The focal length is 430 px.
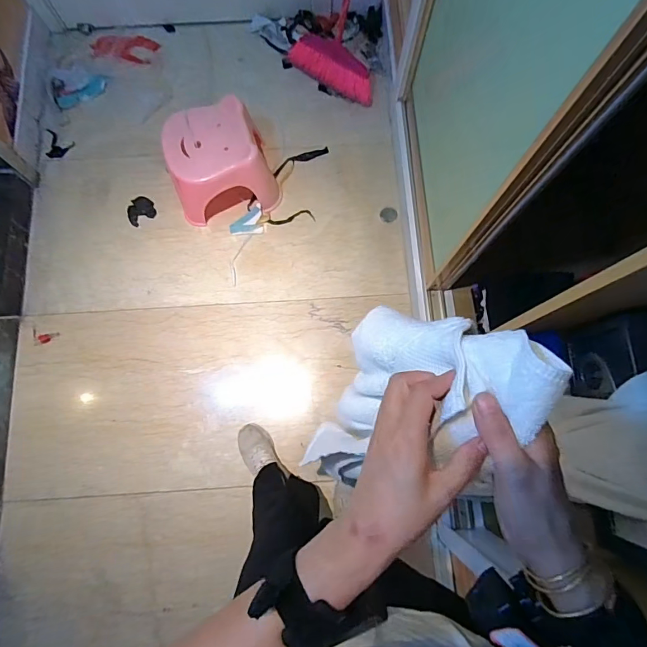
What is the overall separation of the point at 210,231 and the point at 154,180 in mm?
302

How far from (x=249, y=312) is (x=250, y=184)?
40.8 centimetres

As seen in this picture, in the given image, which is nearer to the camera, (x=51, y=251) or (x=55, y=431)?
(x=55, y=431)

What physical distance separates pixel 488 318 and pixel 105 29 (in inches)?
68.24

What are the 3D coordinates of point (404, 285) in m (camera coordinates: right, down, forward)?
(0.266, -0.125, 1.393)

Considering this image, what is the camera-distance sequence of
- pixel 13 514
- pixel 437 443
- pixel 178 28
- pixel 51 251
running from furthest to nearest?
1. pixel 178 28
2. pixel 51 251
3. pixel 13 514
4. pixel 437 443

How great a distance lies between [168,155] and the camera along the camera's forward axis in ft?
4.208

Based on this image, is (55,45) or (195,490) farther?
(55,45)

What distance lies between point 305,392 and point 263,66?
1.229m

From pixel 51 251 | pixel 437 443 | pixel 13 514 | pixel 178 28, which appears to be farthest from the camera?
pixel 178 28

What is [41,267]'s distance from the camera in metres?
1.437

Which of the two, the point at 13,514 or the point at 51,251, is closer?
the point at 13,514

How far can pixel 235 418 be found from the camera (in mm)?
1318

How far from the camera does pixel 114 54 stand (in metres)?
1.601

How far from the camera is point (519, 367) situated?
26.3cm

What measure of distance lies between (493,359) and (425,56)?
1208 millimetres

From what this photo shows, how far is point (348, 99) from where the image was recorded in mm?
1581

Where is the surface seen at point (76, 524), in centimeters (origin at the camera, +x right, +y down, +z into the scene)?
(-72.7, 59.3, 125.3)

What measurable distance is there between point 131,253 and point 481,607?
1.457 m

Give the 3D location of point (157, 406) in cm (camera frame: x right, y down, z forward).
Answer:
(-50.7, 25.4, 130.1)

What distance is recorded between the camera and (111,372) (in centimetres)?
133.1

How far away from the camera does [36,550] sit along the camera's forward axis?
1.236 meters

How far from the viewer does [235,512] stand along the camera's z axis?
1263mm
